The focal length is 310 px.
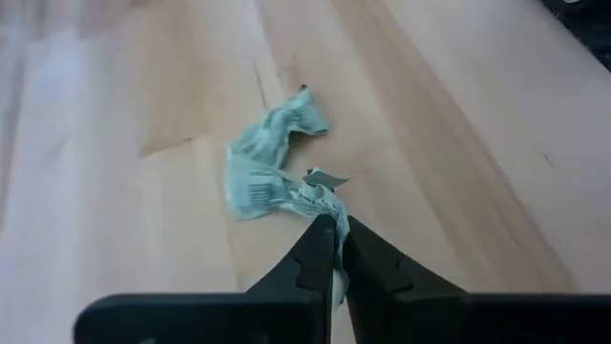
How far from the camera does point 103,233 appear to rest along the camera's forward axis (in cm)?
15.8

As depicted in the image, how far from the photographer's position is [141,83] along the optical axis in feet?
0.638

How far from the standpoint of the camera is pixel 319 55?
173 millimetres

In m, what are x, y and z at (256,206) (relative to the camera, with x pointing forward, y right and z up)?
(0.143, -0.024, -0.015)

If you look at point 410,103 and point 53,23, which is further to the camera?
point 53,23

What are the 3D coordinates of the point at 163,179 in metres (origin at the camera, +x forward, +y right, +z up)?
(0.163, -0.077, -0.002)

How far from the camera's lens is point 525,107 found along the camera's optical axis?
138 millimetres

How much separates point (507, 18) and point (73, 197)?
0.827ft

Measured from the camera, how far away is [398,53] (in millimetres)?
163

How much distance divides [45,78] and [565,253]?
12.43 inches

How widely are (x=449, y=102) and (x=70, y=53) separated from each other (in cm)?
25.7

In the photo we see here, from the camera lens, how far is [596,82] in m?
0.135

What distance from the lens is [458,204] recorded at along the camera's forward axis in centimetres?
12.8

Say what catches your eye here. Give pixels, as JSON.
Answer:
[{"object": "wrapper string", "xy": [323, 198]}]

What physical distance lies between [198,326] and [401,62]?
0.158 m

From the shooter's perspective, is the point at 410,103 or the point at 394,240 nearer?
the point at 394,240

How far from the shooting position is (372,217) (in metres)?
0.133
